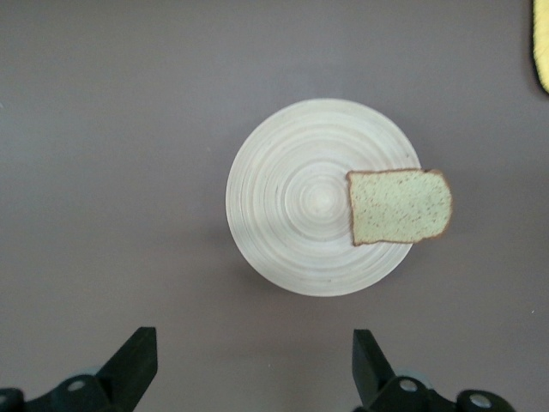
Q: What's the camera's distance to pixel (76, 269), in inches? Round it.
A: 22 in
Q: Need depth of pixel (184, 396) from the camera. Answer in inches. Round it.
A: 23 in
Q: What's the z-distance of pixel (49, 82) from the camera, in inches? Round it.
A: 20 in
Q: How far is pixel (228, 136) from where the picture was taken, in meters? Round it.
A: 0.52 m
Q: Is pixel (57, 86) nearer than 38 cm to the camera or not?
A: no
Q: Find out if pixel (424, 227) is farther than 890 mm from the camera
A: no
